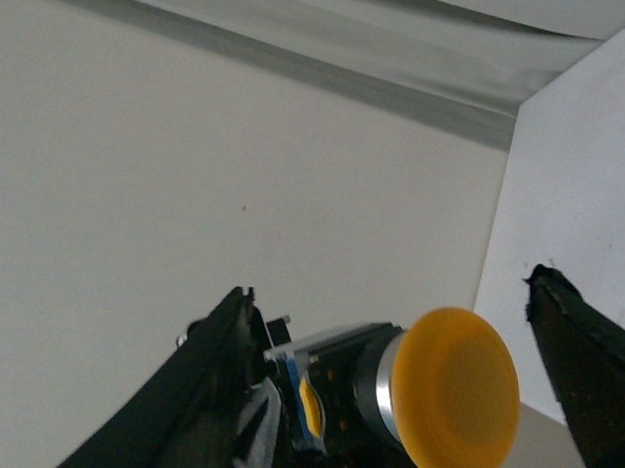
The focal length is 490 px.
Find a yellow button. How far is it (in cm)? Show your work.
Location: (313, 410)
Opposite edges: (304, 377), (319, 437)
Apparent span = √((319 − 304)² + (437 − 377)²) = 62 px
Physical span ≈ 1.4 cm
Depth = focal length × physical span / apparent span = 490 × 1.4 / 62 = 11.1 cm
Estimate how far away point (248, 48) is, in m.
0.863
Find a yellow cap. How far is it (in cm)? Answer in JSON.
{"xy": [454, 379], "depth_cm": 9.2}
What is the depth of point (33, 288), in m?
0.798
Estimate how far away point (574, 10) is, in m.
0.583
